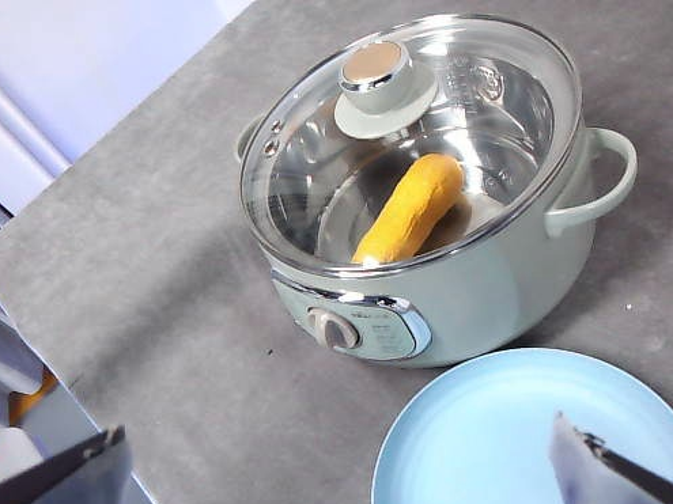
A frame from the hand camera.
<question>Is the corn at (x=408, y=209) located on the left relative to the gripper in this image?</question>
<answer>No</answer>
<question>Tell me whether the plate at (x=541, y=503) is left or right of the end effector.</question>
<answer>right</answer>
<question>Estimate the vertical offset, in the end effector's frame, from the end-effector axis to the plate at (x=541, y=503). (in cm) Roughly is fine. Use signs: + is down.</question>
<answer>17</answer>
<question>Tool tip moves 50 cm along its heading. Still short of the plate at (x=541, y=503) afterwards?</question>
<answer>No</answer>
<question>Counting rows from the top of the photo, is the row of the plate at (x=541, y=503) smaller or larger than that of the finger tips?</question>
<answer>Larger</answer>
